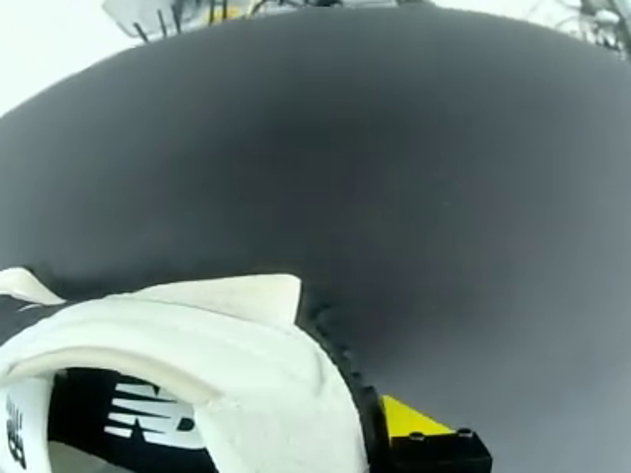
Please report the distance between the lens and the spot at 428,222. Tell me briefly. 0.155 m, roughly.
Please tell me the depth of the spot at 527,298 as seen from the camera. Answer in a sentence. I'd estimate 0.152 m.
depth of the spot at 310,71
Tell me briefly. About 0.160 m.
Depth to the spot at 438,382, please. Answer in a sentence. Its depth is about 0.151 m.
How distant is the spot at 356,371 from the spot at 370,177? Answer in a sentence. It's about 0.090 m.
the spot at 370,177 further than 0.07 m from cam
Answer yes or no. Yes.
Determine whether the spot at 343,129 is positioned at a distance of less than 0.066 m from the camera. Answer yes or no. No.
How far off is the spot at 356,371 from whoever took this picture? Answer in a sentence. The camera is 0.153 m from the spot at 356,371.
